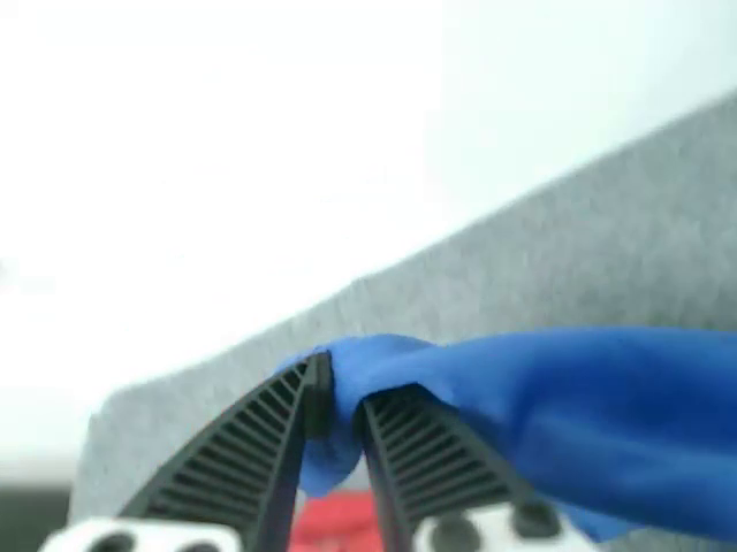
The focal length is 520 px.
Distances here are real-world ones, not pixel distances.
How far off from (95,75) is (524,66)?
1.065ft

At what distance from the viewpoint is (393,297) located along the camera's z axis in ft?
1.732

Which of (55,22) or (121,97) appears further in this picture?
(121,97)

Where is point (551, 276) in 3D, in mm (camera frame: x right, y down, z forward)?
(163, -1, 459)

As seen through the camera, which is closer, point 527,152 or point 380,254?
point 527,152

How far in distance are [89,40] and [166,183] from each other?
122 mm

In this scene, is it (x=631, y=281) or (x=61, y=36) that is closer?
(x=61, y=36)

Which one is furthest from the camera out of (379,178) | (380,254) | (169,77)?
(380,254)

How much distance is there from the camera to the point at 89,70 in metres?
0.363

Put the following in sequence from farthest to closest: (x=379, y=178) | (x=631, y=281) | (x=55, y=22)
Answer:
1. (x=379, y=178)
2. (x=631, y=281)
3. (x=55, y=22)

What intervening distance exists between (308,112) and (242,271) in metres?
0.191

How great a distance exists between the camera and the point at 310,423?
4.60 inches

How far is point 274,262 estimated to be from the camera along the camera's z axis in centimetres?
53.3

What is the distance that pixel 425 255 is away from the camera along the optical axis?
0.540m

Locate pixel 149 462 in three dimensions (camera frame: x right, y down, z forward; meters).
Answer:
(-0.232, 0.198, 0.557)

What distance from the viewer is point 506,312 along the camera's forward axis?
0.460 m

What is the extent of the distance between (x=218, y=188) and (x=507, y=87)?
259 mm

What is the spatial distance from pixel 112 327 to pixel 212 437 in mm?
533

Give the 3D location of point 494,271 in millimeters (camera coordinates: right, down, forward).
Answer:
(121, -5, 489)

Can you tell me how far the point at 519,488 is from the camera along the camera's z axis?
8.2cm

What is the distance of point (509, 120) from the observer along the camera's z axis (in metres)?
0.456

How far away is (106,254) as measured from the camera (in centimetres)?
48.4

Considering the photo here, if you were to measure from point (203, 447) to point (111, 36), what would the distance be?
0.351 meters
